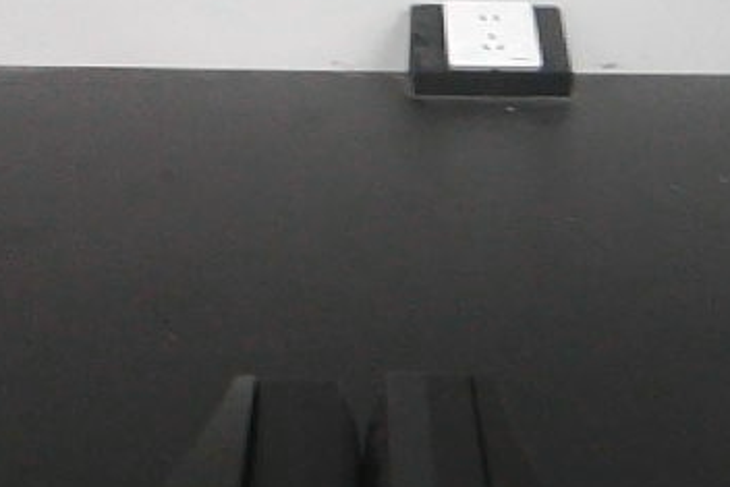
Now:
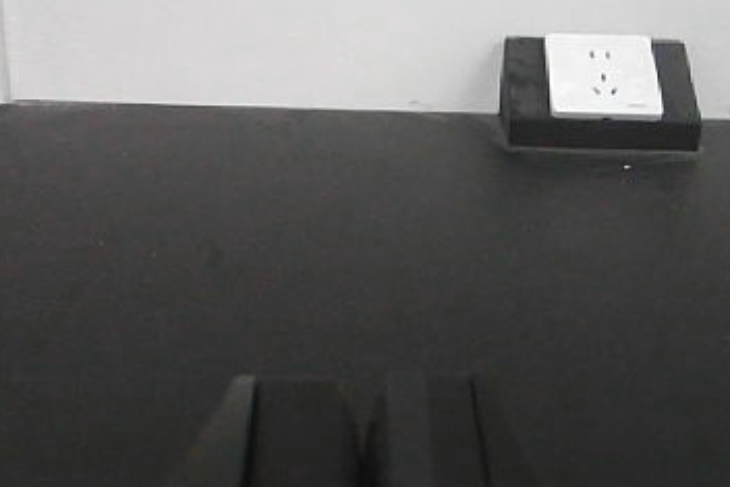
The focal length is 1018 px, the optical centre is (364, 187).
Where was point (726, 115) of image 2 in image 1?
[598, 69]
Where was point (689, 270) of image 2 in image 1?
[547, 179]
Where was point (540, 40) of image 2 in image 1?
[439, 6]
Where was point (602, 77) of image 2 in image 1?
[491, 36]
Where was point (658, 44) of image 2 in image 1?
[538, 8]
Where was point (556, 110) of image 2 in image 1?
[453, 64]
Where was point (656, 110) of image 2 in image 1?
[536, 63]
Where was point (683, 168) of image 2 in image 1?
[559, 111]
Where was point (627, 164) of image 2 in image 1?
[512, 108]
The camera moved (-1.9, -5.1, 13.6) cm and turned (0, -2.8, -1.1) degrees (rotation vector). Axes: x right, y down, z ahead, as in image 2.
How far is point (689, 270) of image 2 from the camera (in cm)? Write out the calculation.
Match in image 1: (547, 179)
Lens distortion: small
Corrected for the turn = (547, 179) rotated by (0, 2.8, 1.1) degrees = (599, 183)
Parallax in x = 599 - 689 = -90 px
Pixels from centre = 599 - 364 = 235 px
Depth = (focal length * move right - pixels from centre * move ahead) / parallax = (1018 * (-1.9) - 235 * 13.6) / (-90) = (-1934.2 - 3196) / (-90) = -5130.2 / (-90) = 57.0 cm
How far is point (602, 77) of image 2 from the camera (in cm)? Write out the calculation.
Match in image 1: (491, 36)
Lens distortion: small
Corrected for the turn = (491, 36) rotated by (0, 2.8, 1.1) degrees = (545, 38)
Parallax in x = 545 - 602 = -57 px
Pixels from centre = 545 - 364 = 181 px
Depth = (focal length * move right - pixels from centre * move ahead) / parallax = (1018 * (-1.9) - 181 * 13.6) / (-57) = (-1934.2 - 2461.6) / (-57) = -4395.8 / (-57) = 77.1 cm
